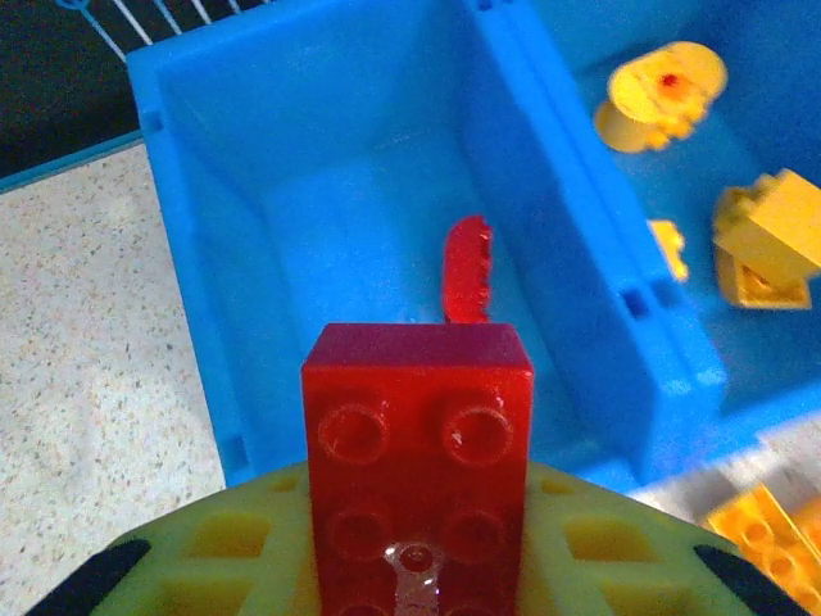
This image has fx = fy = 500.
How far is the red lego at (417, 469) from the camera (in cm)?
6.7
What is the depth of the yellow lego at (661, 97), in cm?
28.4
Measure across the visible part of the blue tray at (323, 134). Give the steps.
Real span ~ 16.4 cm
Edges: (186, 310), (639, 202)
Span in pixels = sqrt((639 - 186)**2 + (310 - 202)**2) = 466 px
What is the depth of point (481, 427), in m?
0.07
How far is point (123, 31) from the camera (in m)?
0.28
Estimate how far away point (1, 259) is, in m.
0.32
